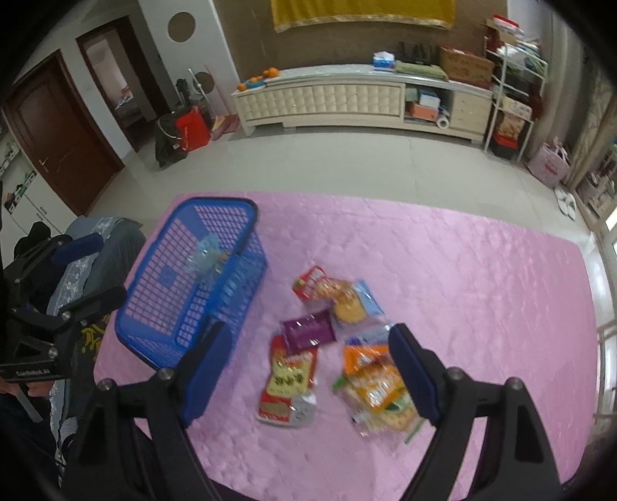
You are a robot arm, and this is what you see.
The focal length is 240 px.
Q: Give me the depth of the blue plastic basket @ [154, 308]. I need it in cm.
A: Its depth is about 33.1 centimeters.
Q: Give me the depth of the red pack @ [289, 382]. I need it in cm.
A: Its depth is about 29.2 centimeters.
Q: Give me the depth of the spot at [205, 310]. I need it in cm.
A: Its depth is about 24.6 centimeters.
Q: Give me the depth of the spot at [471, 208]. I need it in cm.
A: Its depth is about 91.3 centimeters.
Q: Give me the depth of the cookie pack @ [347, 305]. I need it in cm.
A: Its depth is about 32.6 centimeters.
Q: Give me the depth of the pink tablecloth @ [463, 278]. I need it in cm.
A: Its depth is about 33.4 centimeters.
